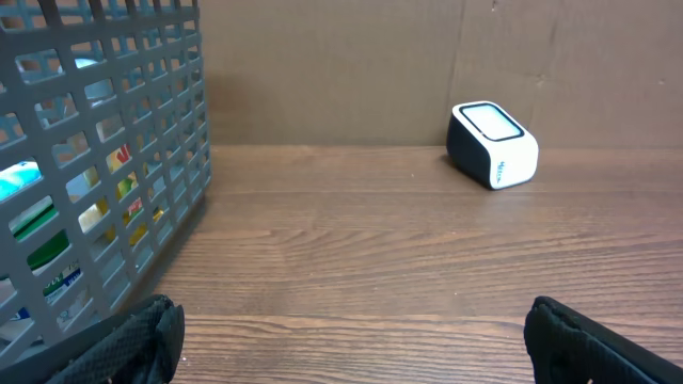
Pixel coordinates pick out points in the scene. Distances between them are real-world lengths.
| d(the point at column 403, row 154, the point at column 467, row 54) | 18.6cm |
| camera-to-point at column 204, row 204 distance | 45.5cm |
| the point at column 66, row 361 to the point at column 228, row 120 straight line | 60.2cm |
